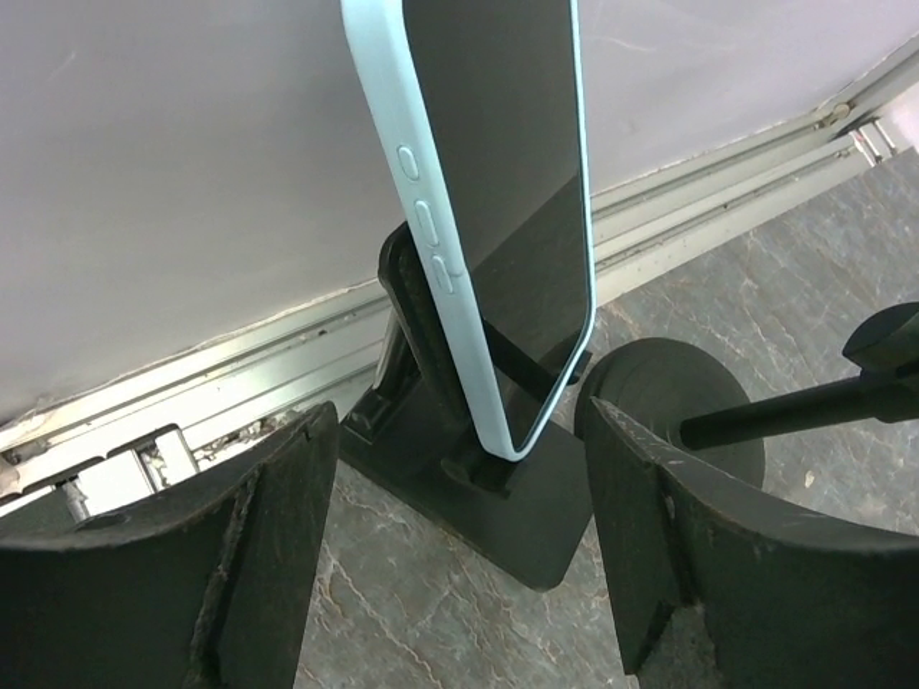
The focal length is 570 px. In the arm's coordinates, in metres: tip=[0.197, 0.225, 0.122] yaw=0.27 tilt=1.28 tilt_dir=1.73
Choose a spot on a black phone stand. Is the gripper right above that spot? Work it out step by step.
Black phone stand: pixel (521, 513)
Spot straight below the gripper: (386, 474)
Error right in the picture ≈ 0.057 m
Error up in the picture ≈ -0.015 m
Picture right, in the arm's axes = (cos(yaw), sin(yaw)) = (cos(0.27), sin(0.27)) = (0.964, 0.267)
Picture up, in the arm's axes = (-sin(yaw), cos(yaw)) = (-0.267, 0.964)
Move = error right × picture right + error up × picture up = 0.057 × (0.964, 0.267) + (-0.015) × (-0.267, 0.964) = (0.059, 0.001) m
Target = tip + move = (0.197, 0.225) + (0.059, 0.001) = (0.256, 0.226) m
Distance to move = √(0.059² + 0.001²) = 0.059 m
Lined up (within 0.02 m)? 0.059 ≥ 0.02, so no
